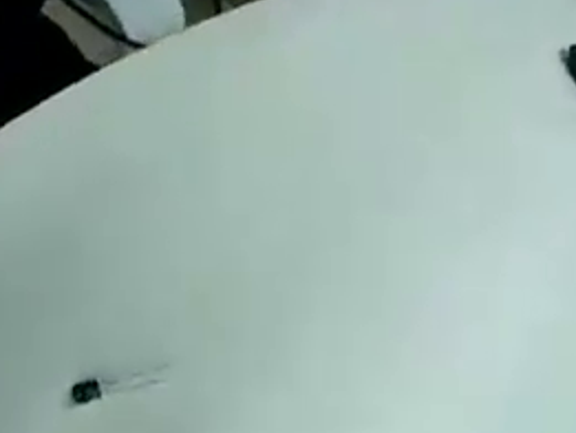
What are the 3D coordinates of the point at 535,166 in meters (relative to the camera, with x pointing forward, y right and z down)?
(0.226, 0.134, -0.034)

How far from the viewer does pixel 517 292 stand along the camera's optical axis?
18.4 cm

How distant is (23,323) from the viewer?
118 millimetres

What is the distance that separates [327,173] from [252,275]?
51mm

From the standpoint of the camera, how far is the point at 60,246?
0.13m

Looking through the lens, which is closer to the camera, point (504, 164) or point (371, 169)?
point (371, 169)

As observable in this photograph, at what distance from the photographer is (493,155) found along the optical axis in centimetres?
21.5

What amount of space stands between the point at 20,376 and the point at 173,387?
4.5cm

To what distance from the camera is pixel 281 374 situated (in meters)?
0.14

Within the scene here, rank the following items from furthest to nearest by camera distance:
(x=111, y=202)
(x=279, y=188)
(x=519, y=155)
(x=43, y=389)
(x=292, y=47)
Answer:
(x=519, y=155) > (x=292, y=47) > (x=279, y=188) > (x=111, y=202) > (x=43, y=389)

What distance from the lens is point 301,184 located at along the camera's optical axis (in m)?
0.17

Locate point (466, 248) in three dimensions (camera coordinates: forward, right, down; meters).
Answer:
(0.183, 0.074, 0.009)

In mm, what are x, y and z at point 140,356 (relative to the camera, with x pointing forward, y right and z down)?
(125, -42, 40)

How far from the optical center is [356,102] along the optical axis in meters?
0.20

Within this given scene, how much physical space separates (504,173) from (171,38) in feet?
0.53

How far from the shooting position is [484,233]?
0.19m

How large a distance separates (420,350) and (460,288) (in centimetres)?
3.3

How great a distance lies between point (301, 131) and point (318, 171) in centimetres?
1.8

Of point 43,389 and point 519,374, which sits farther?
point 519,374

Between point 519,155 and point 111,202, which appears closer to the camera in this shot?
point 111,202

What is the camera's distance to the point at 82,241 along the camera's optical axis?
135mm

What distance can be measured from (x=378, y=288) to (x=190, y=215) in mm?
68

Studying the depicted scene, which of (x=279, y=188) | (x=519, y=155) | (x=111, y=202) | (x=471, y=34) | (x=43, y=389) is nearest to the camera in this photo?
(x=43, y=389)
